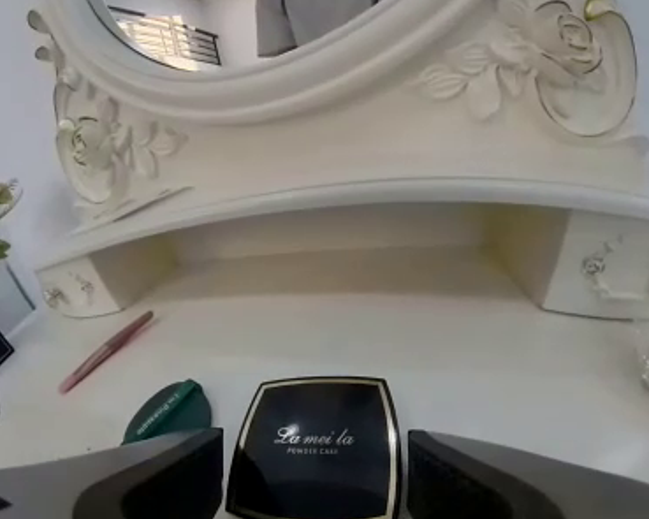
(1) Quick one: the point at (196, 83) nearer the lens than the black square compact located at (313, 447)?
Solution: no
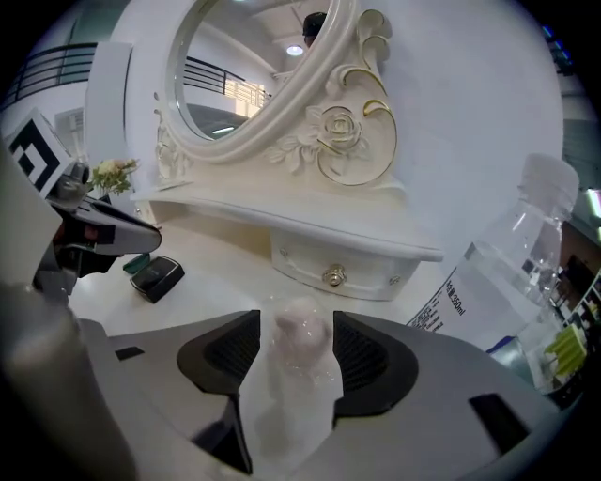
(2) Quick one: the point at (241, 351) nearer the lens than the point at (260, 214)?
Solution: yes
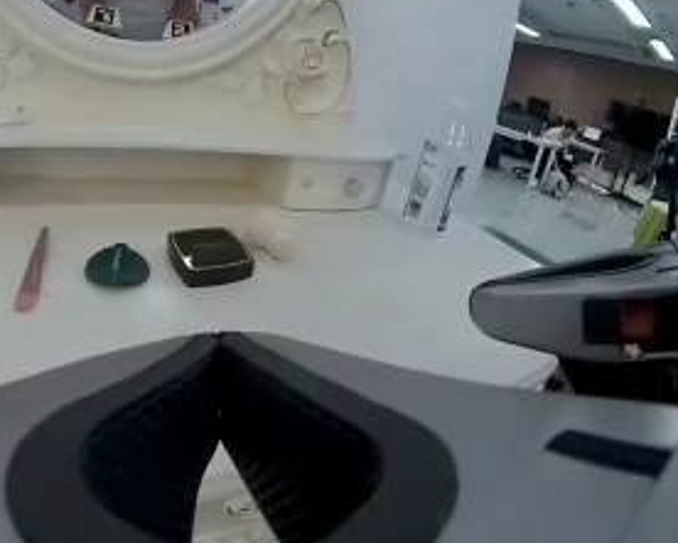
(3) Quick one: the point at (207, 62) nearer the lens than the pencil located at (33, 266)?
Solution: no
